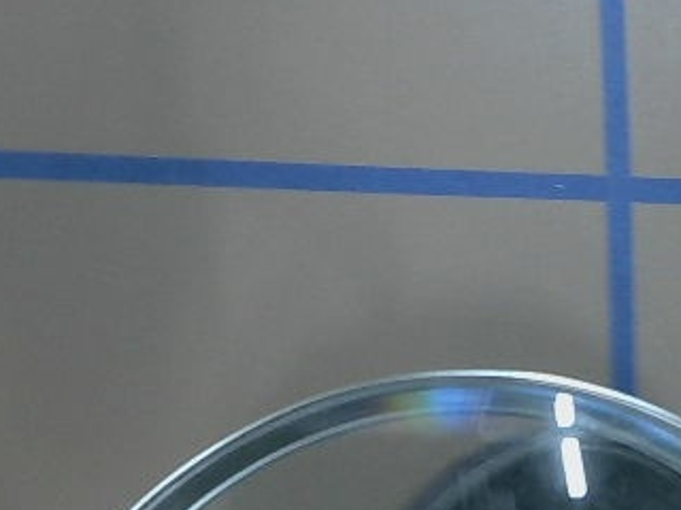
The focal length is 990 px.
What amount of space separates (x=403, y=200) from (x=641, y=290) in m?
0.097

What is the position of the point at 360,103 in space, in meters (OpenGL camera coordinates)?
(0.008, 0.057, -0.374)

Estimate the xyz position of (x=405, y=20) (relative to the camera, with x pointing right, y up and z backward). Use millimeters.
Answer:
(25, 89, -378)

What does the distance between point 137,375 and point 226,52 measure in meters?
0.123

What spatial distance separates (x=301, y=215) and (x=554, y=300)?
0.327 ft

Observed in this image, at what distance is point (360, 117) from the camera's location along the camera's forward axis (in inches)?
14.69

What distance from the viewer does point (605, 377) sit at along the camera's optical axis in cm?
36.2

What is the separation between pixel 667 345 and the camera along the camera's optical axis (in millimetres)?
364

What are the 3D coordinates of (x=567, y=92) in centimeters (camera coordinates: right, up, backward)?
(8.7, 6.3, -37.6)

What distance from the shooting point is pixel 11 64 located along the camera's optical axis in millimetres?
373

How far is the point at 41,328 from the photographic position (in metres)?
0.361

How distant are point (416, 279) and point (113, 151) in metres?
0.119

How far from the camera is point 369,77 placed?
0.375 m

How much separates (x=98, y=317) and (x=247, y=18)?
0.403 ft

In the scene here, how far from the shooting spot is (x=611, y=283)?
36.7 centimetres

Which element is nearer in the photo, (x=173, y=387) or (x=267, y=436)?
(x=267, y=436)

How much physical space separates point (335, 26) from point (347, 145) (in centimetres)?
4.6

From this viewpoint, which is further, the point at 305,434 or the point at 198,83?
the point at 198,83

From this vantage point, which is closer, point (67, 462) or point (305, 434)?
point (305, 434)

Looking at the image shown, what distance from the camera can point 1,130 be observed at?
37.0 cm

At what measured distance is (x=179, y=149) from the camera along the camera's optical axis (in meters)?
0.370
